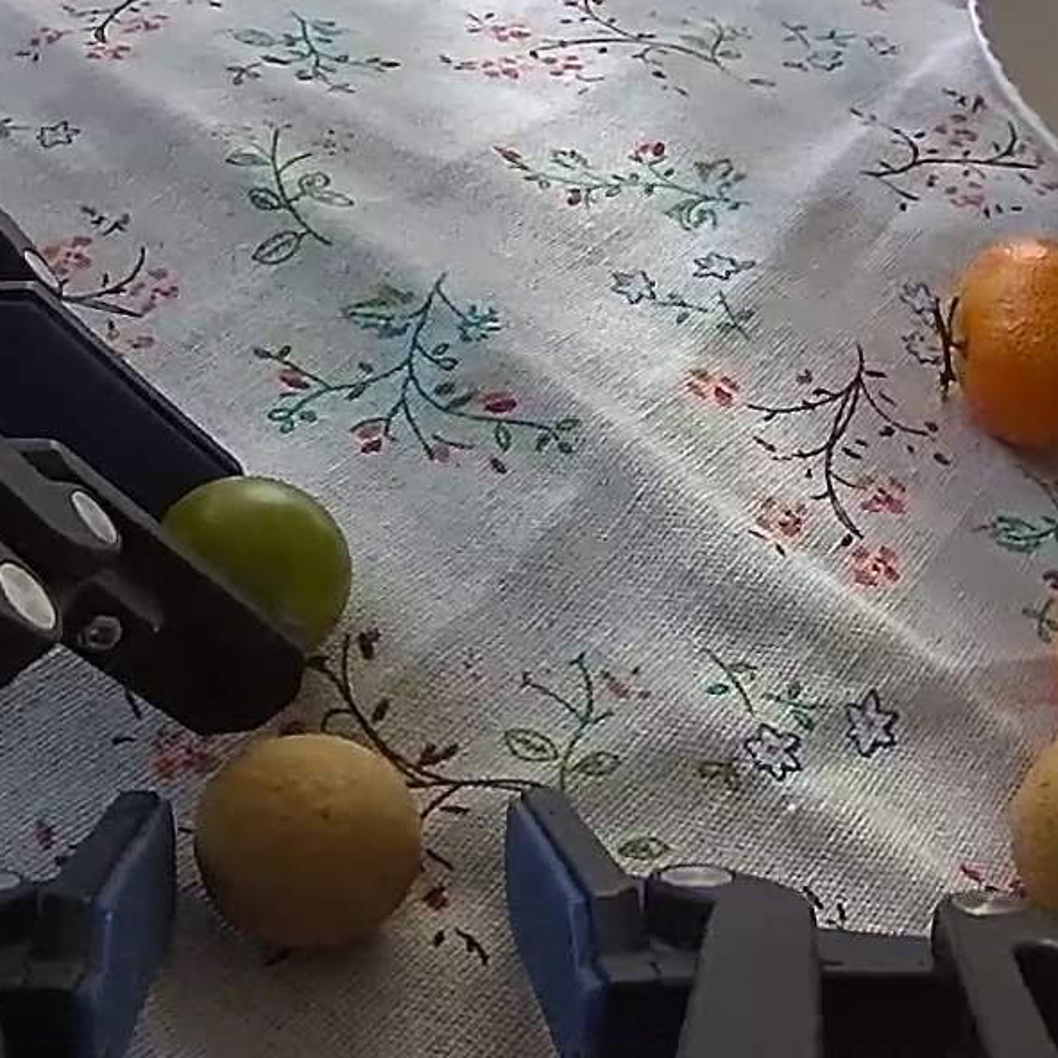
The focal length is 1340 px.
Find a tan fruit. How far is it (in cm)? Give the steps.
Pixel: (310, 838)
Edge pixels: (308, 731), (308, 953)
Size in the image = 953 − 731 = 222 px
True size ≈ 2.6 cm
Distance = focal length × true size / size in the image = 1340 × 2.6 / 222 = 15.7 cm
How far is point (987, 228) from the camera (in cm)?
26.6
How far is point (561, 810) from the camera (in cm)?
12.4
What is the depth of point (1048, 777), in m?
0.16
